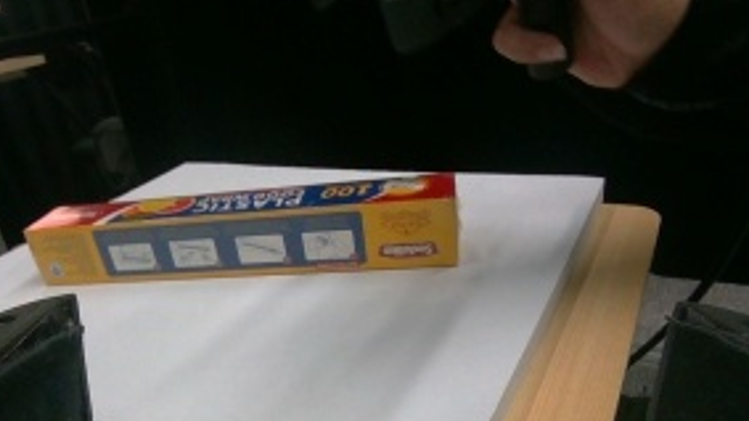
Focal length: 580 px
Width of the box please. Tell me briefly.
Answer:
It's about 6.4 centimetres across.
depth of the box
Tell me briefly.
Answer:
It's roughly 41.2 centimetres from the lens.
